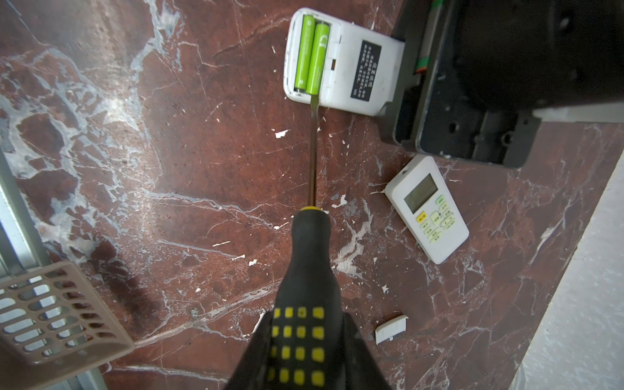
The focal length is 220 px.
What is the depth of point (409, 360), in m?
0.354
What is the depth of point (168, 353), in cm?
22.2
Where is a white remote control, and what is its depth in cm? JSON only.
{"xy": [417, 191], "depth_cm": 22.4}
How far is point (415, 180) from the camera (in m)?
0.217
